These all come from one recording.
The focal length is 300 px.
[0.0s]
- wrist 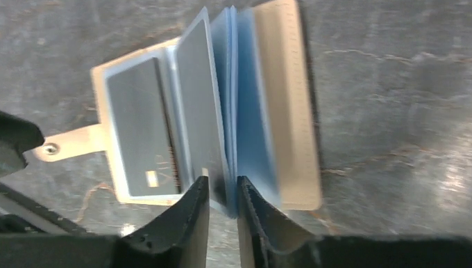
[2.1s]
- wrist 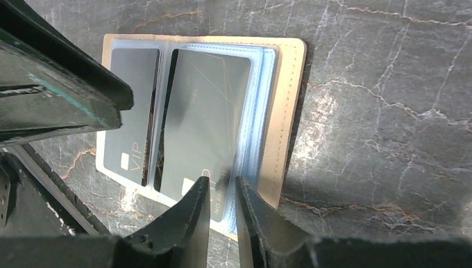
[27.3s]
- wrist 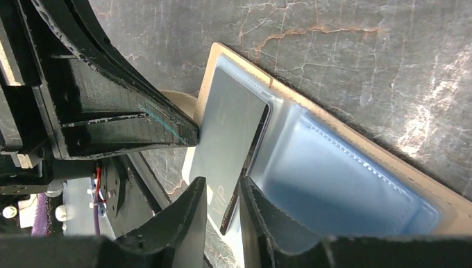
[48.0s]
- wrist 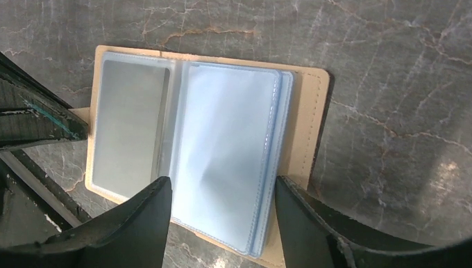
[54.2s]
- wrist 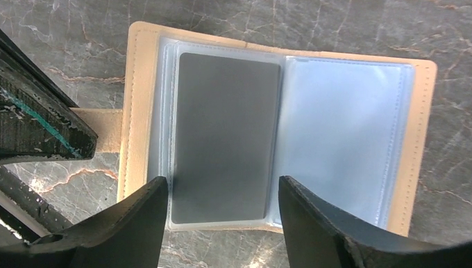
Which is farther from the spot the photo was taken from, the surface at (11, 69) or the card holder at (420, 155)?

card holder at (420, 155)

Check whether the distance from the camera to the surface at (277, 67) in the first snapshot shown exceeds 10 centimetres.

yes

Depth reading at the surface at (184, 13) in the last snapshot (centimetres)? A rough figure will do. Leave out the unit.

18

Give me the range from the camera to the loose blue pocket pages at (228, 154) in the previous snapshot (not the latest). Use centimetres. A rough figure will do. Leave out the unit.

16

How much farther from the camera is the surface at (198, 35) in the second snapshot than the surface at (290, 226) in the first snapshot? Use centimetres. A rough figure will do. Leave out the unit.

9

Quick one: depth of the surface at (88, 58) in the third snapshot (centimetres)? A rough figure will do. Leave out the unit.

16

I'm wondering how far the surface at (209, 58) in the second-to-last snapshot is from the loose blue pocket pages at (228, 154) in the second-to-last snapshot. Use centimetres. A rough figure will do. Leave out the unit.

6

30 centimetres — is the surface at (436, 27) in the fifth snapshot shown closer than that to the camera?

yes

